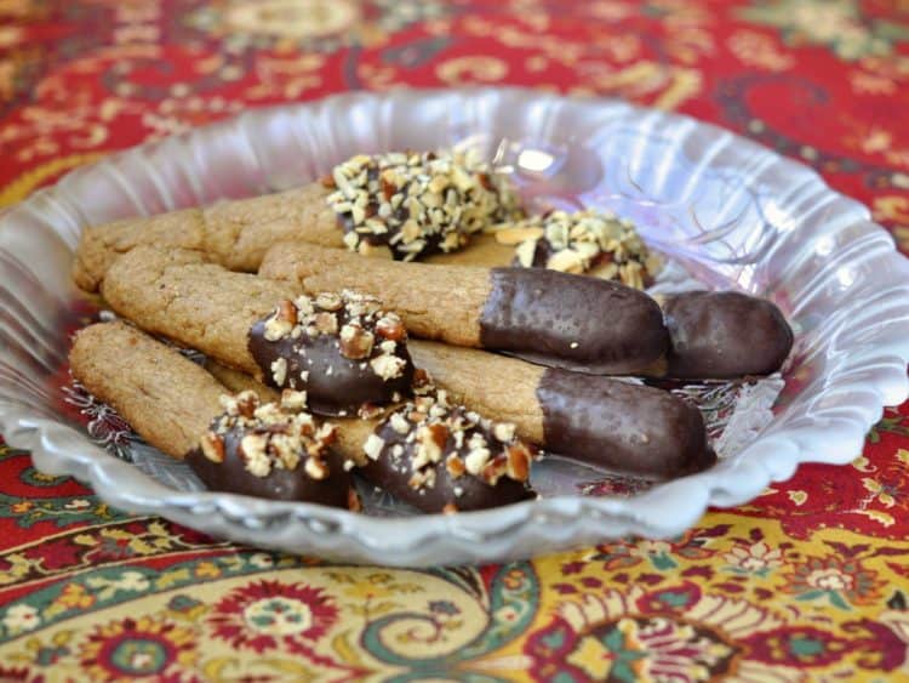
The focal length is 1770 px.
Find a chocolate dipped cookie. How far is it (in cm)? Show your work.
Pixel: (496, 308)
Edges: (263, 261), (667, 341)
Apparent size = sqrt((667 - 263)^2 + (341 - 261)^2) = 412 px
True size ≈ 10.0 cm
Distance = focal length * true size / apparent size = 1770 * 10.0 / 412 = 43.0 cm
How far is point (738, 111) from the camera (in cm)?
60.2
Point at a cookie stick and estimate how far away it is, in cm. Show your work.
Pixel: (325, 214)
Edges: (78, 250), (510, 188)
Apparent size = sqrt((510 - 78)^2 + (250 - 188)^2) = 436 px
True size ≈ 11.5 cm
Distance = focal length * true size / apparent size = 1770 * 11.5 / 436 = 46.7 cm
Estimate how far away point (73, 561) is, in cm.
39.5
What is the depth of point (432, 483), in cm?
38.7
